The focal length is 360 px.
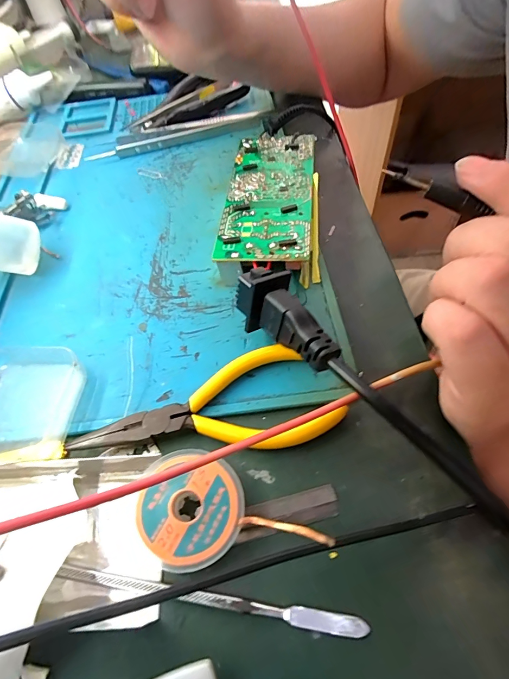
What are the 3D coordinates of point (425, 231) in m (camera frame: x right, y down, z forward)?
(0.564, -0.347, 1.218)

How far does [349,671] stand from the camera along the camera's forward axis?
117 mm

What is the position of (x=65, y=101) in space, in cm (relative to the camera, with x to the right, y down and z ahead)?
(-19.7, -24.5, 39.4)

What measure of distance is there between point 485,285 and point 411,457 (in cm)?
7.9

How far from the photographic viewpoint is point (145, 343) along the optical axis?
8.24 inches

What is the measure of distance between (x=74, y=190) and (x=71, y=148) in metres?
0.07

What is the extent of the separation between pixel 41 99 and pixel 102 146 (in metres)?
0.12

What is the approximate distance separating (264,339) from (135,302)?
87 mm

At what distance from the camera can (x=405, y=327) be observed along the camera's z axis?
7.86 inches

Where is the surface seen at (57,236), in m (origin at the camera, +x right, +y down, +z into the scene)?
(-0.146, -0.075, 0.273)

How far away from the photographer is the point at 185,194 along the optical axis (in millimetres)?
292

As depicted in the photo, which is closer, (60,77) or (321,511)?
(321,511)

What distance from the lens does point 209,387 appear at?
18.0 cm

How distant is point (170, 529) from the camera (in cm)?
14.0

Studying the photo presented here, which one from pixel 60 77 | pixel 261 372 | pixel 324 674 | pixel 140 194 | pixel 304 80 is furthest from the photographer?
pixel 60 77

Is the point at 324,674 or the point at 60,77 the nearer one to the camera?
the point at 324,674

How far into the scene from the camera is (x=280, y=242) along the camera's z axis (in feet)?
0.70

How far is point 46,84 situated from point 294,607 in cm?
49.0

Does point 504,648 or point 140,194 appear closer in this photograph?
point 504,648

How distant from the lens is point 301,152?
0.879ft

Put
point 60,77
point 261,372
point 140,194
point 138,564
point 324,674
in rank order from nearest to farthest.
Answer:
point 324,674 < point 138,564 < point 261,372 < point 140,194 < point 60,77

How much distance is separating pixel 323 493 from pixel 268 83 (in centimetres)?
33.9

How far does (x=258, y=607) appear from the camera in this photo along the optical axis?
0.13 m
